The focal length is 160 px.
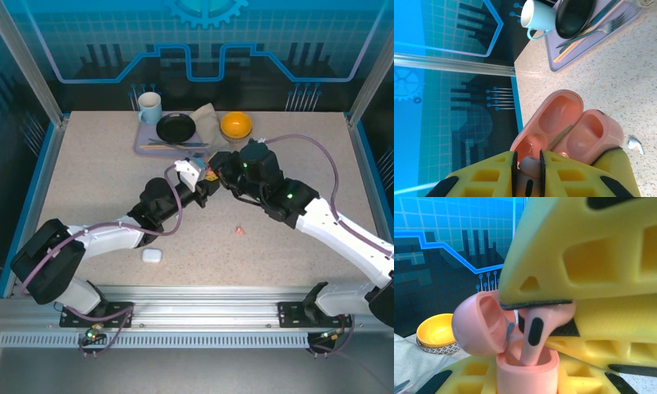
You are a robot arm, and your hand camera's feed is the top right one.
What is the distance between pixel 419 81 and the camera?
0.685 m

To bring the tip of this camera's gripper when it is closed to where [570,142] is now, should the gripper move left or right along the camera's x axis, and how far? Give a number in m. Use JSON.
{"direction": "right", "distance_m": 0.025}

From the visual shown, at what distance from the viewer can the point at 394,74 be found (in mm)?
651

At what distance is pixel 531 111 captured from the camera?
67.2cm

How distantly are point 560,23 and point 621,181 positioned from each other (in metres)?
0.496

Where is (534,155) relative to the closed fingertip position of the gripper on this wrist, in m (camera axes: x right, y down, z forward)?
(0.004, 0.001, 0.011)

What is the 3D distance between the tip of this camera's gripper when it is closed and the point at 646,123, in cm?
30.1

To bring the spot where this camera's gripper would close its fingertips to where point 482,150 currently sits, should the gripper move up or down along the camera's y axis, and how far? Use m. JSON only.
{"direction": "down", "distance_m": 0.182}

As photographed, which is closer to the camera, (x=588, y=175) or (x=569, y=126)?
(x=588, y=175)

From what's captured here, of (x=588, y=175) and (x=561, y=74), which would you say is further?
(x=561, y=74)

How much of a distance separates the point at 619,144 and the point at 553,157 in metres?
0.036

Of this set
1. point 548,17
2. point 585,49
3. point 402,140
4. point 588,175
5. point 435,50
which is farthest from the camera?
point 435,50

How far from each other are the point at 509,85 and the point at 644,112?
669mm

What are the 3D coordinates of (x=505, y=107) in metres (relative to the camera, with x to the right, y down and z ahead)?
(-0.103, 0.037, 0.823)

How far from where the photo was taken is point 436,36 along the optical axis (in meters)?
0.613

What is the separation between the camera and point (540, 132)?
96 mm

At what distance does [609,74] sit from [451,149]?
2.042 feet

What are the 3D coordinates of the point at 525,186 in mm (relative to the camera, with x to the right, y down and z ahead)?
(0, 41, 75)

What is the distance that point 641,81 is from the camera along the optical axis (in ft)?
1.001

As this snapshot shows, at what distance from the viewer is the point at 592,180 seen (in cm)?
5.9

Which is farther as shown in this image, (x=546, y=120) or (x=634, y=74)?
(x=634, y=74)

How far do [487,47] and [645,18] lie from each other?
574mm

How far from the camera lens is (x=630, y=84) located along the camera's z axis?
323 mm

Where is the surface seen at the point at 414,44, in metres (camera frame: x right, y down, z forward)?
(-0.442, -0.221, 0.632)

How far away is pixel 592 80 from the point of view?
40.3 cm

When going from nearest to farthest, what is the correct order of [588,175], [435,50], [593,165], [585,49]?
[588,175]
[593,165]
[585,49]
[435,50]

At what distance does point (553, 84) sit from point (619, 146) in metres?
0.467
